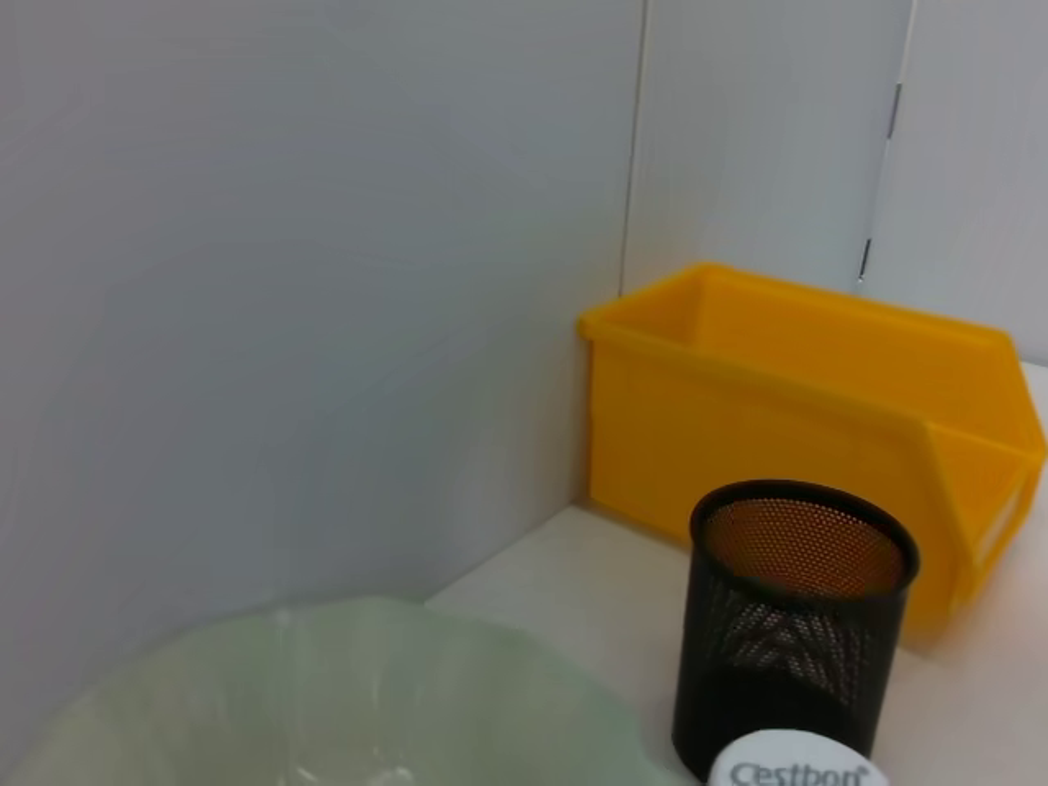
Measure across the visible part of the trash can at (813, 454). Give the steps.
Actual size: about 24.1 cm
Opposite edges: (586, 401), (1031, 505)
Apparent size = sqrt((1031 - 586)^2 + (505 - 401)^2) = 457 px
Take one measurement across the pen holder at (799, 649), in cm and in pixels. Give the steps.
Actual size: about 7.6 cm
Opposite edges: (684, 625), (897, 643)
Apparent size = sqrt((897 - 684)^2 + (643 - 625)^2) = 214 px
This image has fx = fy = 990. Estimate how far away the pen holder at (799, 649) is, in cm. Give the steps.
Distance = focal length * actual size / apparent size = 990 * 7.6 / 214 = 35.2 cm
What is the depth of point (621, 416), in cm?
54.6
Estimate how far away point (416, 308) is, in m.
0.431
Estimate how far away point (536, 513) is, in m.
0.560
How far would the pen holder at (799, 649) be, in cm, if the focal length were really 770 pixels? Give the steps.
Distance = focal length * actual size / apparent size = 770 * 7.6 / 214 = 27.3 cm
